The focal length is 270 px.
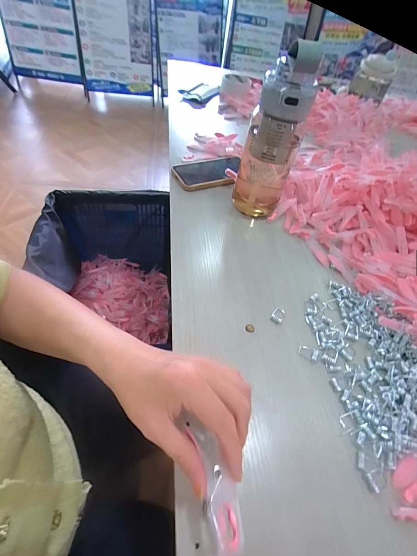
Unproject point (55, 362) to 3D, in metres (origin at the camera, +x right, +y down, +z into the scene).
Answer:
(-0.239, 0.133, 0.417)

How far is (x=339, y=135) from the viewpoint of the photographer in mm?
662

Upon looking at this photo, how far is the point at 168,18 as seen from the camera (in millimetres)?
2006

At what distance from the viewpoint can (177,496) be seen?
22.2 centimetres

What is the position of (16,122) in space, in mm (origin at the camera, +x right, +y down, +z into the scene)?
(-1445, -1172, 2004)

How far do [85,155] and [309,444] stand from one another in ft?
6.843

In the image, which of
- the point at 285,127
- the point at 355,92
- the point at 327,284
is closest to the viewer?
the point at 285,127

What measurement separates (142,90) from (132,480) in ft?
8.472

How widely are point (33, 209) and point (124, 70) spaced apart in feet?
4.953

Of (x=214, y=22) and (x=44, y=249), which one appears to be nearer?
(x=44, y=249)

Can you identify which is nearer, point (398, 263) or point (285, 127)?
point (285, 127)

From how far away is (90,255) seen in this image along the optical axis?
3.847ft

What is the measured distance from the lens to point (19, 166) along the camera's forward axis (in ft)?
5.511

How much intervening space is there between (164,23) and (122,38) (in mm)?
423

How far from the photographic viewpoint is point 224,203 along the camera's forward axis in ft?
1.596

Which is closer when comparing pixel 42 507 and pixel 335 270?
pixel 42 507

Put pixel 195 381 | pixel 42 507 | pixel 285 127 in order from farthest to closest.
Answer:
pixel 285 127 > pixel 42 507 > pixel 195 381

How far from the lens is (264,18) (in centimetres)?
131.4

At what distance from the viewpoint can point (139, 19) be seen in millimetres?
2109

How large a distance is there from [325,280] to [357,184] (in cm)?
20.4

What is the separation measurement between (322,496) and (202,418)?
14.2 centimetres

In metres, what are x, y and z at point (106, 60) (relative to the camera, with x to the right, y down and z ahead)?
(-0.810, -1.728, 2.117)

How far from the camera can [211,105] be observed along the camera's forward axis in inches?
63.38
